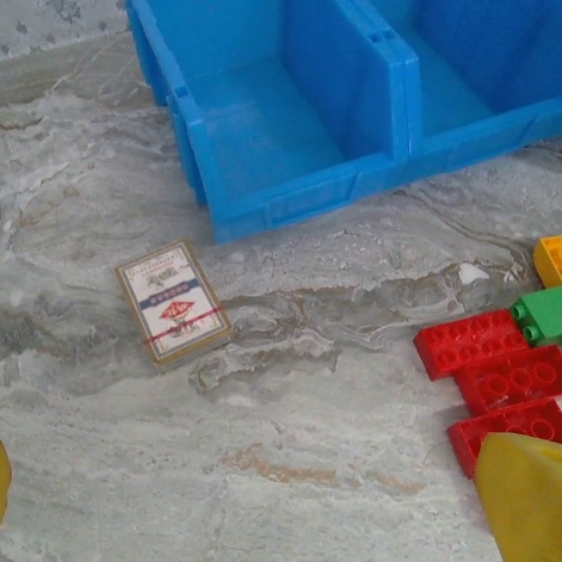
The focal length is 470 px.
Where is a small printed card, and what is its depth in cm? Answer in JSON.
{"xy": [181, 316], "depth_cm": 33.1}
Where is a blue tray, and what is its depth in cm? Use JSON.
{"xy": [312, 106], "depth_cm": 44.8}
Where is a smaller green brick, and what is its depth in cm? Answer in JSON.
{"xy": [555, 315], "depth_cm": 30.0}
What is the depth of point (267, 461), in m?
0.30
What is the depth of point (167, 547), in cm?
27.7
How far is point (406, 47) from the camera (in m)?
0.32
